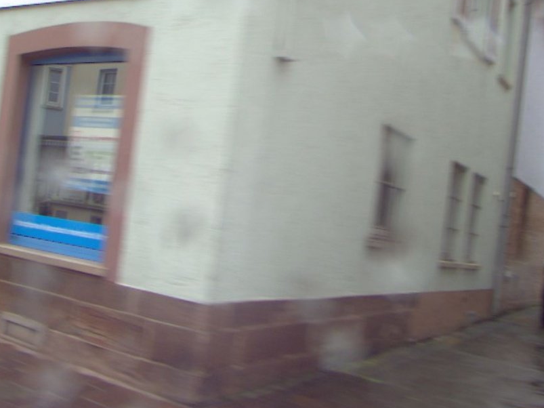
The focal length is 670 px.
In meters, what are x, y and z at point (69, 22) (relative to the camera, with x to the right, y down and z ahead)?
(-1.78, -1.53, 5.70)

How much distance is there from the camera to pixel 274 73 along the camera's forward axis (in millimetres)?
5236

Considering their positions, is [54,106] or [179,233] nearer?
[179,233]

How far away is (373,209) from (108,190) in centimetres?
286

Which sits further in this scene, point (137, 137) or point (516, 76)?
point (516, 76)

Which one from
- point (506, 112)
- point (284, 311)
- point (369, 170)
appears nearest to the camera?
point (284, 311)

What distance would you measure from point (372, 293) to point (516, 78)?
266 inches

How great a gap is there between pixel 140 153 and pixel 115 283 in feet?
3.29

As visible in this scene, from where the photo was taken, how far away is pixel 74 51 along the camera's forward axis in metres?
5.79

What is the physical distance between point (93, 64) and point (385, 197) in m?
3.70

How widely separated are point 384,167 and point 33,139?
382cm

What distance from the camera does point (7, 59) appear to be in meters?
6.09

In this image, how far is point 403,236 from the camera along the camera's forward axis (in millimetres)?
8126

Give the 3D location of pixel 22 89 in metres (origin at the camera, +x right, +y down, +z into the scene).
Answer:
(-2.35, -1.04, 6.08)

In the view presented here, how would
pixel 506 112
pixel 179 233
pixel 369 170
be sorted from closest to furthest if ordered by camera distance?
pixel 179 233 < pixel 369 170 < pixel 506 112

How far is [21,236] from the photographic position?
6019mm

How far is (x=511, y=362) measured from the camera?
8768mm

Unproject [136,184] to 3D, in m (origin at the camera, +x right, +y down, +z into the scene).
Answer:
(-1.07, -0.15, 5.19)

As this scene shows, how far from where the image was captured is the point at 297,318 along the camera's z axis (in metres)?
5.89

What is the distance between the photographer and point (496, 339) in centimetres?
1053

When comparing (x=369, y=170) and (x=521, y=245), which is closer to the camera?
(x=369, y=170)

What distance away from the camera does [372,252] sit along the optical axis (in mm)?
7287

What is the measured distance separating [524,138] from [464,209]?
3921mm
